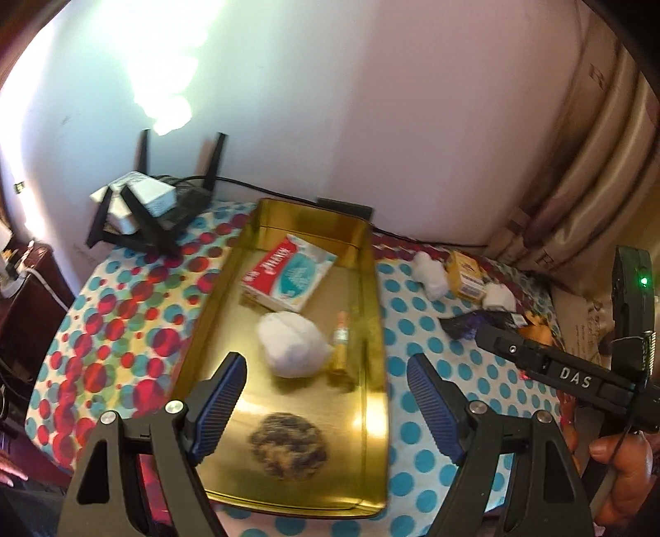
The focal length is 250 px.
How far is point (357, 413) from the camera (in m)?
0.206
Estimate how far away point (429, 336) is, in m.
0.291
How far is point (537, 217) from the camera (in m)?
0.365
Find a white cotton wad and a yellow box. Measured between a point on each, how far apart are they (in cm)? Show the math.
White cotton wad: pixel (296, 351), depth ≈ 18.9 cm
Yellow box: pixel (464, 273), depth ≈ 35.2 cm
Gap in the image plane ≈ 24.7 cm
Depth gap = 35.2 - 18.9 = 16.3 cm
Straight-line distance = √(gap in the image plane² + depth gap²) = √(24.7² + 16.3²) = 29.6 cm
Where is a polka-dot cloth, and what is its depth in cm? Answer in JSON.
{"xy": [118, 347], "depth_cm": 18.4}
